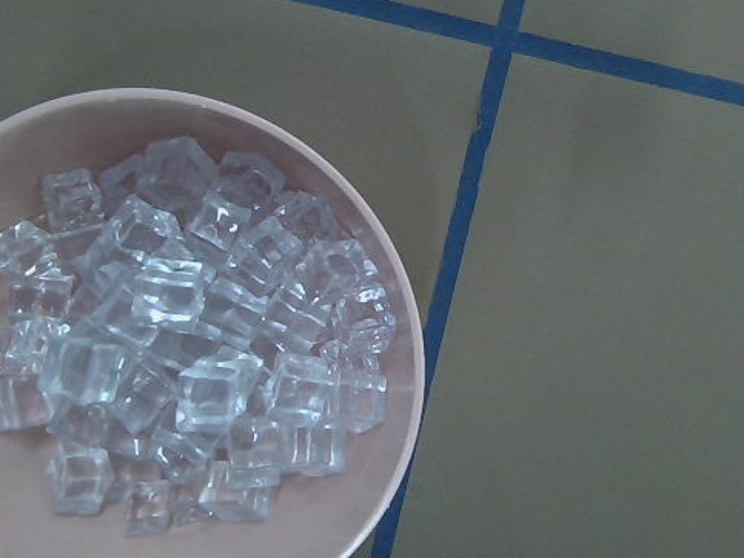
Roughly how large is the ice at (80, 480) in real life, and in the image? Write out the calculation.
True span ≈ 2.9 cm
Edge pixels: (80, 446), (80, 514)
Span in the image = 514 - 446 = 68 px
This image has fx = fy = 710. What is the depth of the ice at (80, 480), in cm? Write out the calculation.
Depth = focal length * true span / span in the image = 710 * 2.9 / 68 = 30.3 cm
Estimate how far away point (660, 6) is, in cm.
33.5
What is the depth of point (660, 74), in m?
0.339
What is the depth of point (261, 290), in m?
0.295
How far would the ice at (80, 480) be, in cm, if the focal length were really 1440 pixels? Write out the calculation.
Depth = focal length * true span / span in the image = 1440 * 2.9 / 68 = 61.4 cm
